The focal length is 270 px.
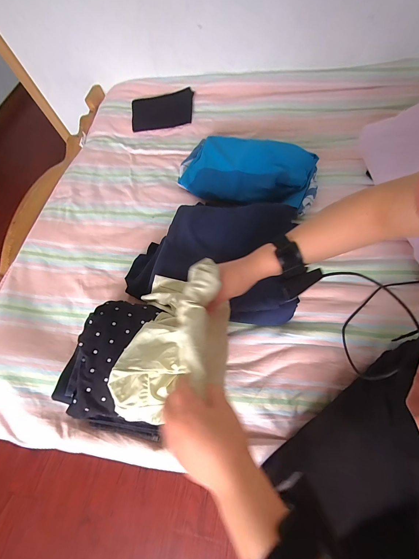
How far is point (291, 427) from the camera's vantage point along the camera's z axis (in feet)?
1.784

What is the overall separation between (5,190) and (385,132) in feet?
6.300

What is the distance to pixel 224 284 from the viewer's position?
408mm

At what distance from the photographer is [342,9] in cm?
70.4

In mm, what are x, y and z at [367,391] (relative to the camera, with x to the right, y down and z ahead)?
(287, 202, 470)

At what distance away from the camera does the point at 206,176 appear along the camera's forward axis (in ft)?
2.593

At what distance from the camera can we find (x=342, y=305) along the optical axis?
61.3 centimetres

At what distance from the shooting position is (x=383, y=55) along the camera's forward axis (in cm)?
90.2

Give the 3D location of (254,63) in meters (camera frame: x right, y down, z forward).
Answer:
(0.206, -0.971, 1.134)

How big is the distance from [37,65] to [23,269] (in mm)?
878

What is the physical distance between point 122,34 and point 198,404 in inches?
49.03

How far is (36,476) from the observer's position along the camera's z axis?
980 millimetres

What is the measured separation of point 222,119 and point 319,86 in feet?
1.152

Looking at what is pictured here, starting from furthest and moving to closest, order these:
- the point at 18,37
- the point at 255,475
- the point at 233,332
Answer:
the point at 18,37, the point at 233,332, the point at 255,475

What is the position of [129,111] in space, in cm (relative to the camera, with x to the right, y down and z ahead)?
(-30.1, -65.2, 101.7)

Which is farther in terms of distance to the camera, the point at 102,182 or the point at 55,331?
the point at 102,182

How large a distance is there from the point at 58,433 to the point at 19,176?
1.576 metres

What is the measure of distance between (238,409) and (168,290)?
0.957 ft

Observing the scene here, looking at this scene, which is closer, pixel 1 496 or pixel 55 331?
pixel 55 331

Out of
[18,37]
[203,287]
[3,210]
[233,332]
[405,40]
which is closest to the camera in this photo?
[203,287]

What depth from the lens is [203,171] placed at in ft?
2.614

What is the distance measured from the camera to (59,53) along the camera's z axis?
102.4 centimetres

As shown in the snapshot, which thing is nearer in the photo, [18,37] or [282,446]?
[282,446]
